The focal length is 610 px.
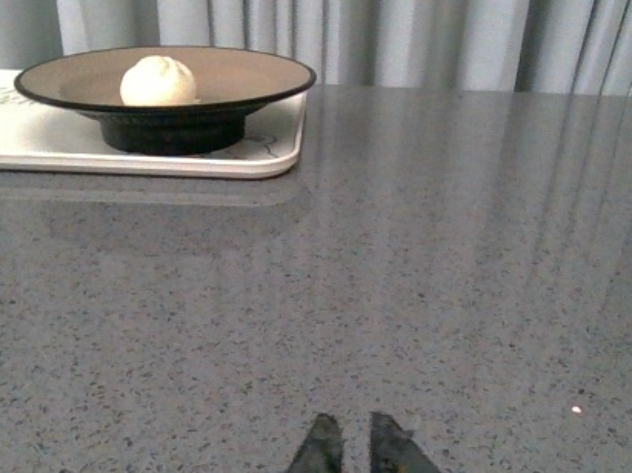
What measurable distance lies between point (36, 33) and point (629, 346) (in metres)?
0.697

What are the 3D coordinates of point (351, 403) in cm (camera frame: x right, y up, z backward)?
(1.3, -6.0, -21.5)

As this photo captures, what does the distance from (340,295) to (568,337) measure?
0.100 meters

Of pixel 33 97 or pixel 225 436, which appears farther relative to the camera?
pixel 33 97

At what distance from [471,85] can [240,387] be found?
596 millimetres

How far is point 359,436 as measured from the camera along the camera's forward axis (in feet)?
0.656

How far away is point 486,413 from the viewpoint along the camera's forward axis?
0.214 meters

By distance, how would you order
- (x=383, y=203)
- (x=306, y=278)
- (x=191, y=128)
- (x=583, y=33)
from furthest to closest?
(x=583, y=33) → (x=191, y=128) → (x=383, y=203) → (x=306, y=278)

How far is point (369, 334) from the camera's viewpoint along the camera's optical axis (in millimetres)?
256

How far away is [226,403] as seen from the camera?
0.212m

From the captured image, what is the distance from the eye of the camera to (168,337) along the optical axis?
24.8cm

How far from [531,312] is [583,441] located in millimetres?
84

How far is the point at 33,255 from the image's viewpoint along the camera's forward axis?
1.019ft

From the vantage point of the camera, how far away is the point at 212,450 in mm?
191

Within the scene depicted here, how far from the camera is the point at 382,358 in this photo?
241mm

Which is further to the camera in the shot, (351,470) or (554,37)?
(554,37)

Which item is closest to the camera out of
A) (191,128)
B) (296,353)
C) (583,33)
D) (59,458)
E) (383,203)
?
(59,458)

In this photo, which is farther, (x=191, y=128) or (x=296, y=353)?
(x=191, y=128)

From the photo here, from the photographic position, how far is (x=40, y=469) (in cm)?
18.0

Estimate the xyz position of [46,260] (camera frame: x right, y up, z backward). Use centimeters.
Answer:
(-13.7, -1.2, -30.6)

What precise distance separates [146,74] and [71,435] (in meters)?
0.318

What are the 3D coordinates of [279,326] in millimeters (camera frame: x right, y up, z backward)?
(-16, -39, -259)

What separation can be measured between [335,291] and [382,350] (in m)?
0.051
